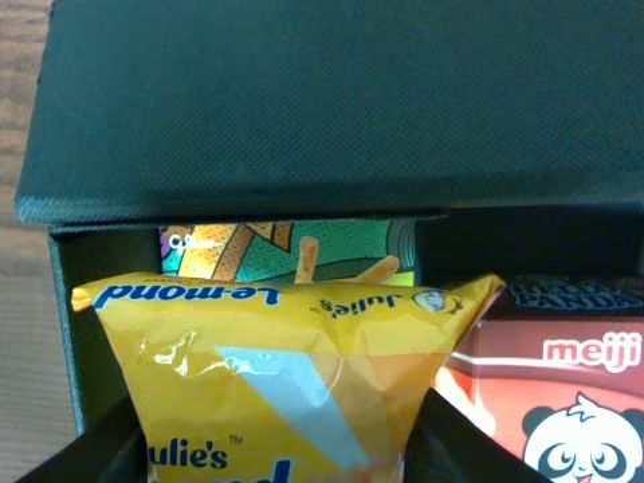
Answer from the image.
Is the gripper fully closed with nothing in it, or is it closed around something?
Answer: It is closed around a yellow snack packet.
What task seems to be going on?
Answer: The gripper seems to be moving a yellow snack packet into or out of a dark box of snacks.
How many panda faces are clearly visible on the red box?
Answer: There is one panda face clearly visible on the red box.
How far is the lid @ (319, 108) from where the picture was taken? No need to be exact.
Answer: ~8 centimeters
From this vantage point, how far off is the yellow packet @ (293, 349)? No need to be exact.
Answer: ~7 centimeters
